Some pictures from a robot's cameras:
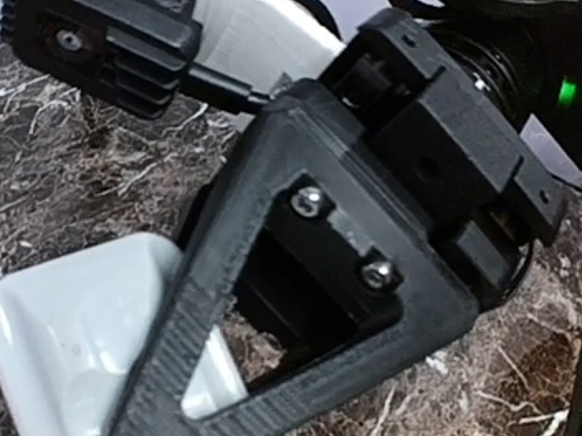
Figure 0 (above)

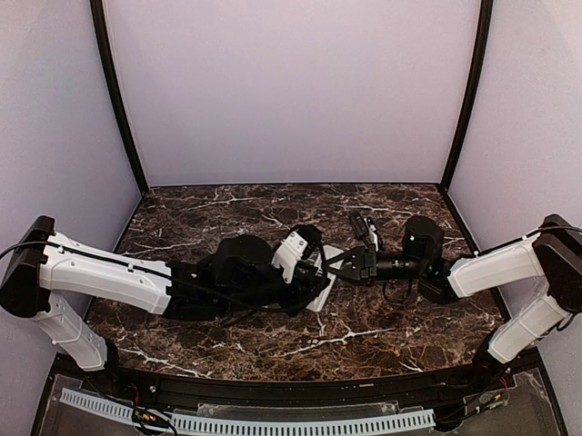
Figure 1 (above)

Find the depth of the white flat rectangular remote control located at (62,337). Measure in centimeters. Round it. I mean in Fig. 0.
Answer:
Measured from the camera, the white flat rectangular remote control located at (62,337) is 10 cm away.
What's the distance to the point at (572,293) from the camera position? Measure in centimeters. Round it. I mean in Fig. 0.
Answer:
As far as I can tell, the point at (572,293) is 42 cm from the camera.
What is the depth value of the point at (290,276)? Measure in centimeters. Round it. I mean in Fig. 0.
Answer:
The distance between the lens and the point at (290,276) is 14 cm.
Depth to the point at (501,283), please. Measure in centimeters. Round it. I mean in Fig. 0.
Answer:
Looking through the camera, the point at (501,283) is about 12 cm away.
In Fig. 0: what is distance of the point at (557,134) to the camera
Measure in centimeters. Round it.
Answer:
Looking through the camera, the point at (557,134) is about 20 cm away.
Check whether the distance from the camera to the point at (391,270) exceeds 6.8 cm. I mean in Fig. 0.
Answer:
yes
